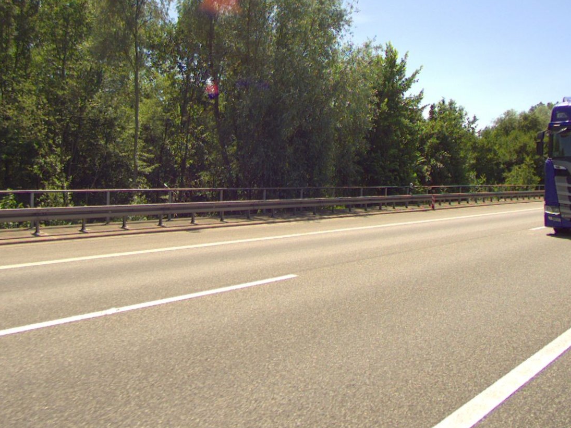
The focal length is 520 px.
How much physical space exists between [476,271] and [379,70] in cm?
2499

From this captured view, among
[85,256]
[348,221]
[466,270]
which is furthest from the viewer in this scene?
[348,221]

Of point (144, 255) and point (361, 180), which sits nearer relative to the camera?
point (144, 255)

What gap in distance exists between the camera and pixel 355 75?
84.8 ft

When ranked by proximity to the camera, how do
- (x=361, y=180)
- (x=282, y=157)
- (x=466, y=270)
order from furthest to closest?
(x=361, y=180) → (x=282, y=157) → (x=466, y=270)

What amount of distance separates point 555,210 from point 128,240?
11.8 meters

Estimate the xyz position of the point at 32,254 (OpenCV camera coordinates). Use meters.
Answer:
(-4.94, 0.80, 9.57)

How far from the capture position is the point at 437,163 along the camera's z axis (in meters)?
37.1

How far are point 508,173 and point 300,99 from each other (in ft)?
153

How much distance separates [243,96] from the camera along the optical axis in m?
24.6

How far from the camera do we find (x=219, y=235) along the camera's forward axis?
534 inches

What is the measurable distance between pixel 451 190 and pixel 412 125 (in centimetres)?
545

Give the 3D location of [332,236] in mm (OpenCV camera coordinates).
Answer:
(1157, 555, 13684)

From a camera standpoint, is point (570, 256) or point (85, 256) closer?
point (85, 256)

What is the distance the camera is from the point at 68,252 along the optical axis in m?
10.1

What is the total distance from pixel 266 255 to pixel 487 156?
59.4 meters

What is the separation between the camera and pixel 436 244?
40.9ft

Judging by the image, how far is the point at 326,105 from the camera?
2523 cm

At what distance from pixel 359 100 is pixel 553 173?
16.9 m

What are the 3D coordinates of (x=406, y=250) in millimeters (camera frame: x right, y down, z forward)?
(2418, 698, 11255)

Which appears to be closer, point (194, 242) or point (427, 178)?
point (194, 242)

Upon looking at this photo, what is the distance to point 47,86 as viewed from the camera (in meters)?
43.2

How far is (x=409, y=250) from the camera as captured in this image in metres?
11.2
